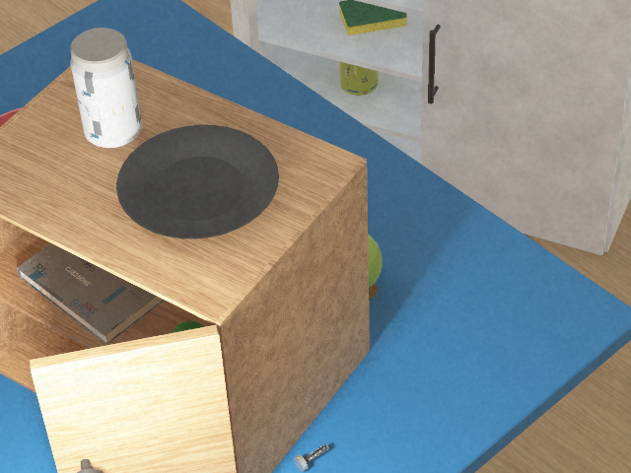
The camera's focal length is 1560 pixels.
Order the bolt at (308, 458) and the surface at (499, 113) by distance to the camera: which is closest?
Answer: The bolt at (308, 458).
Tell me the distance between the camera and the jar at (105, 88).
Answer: 5.2 feet.
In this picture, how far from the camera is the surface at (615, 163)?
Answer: 9.1 feet.
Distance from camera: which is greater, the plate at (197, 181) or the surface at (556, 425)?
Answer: The surface at (556, 425).
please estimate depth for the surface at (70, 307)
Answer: 5.6 feet.
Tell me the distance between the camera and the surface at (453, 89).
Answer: 9.2 feet.
